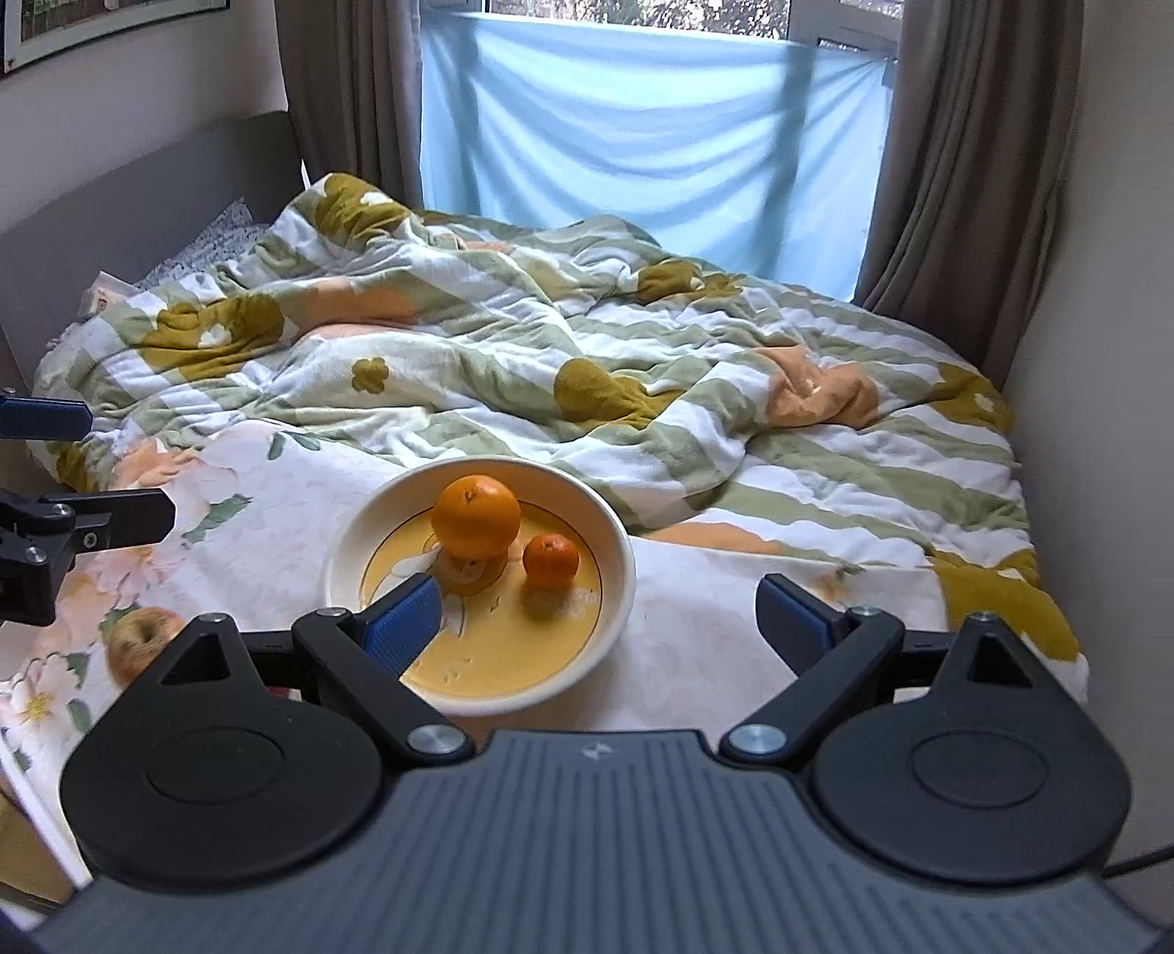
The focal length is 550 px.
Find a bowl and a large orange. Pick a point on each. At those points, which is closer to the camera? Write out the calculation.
Bowl: at (536, 485), depth ≈ 39.2 cm
Large orange: at (475, 511), depth ≈ 33.5 cm
Depths: 33.5 < 39.2
Closer: large orange
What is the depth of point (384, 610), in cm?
10.7
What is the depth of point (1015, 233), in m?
0.900
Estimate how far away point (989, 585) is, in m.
0.457
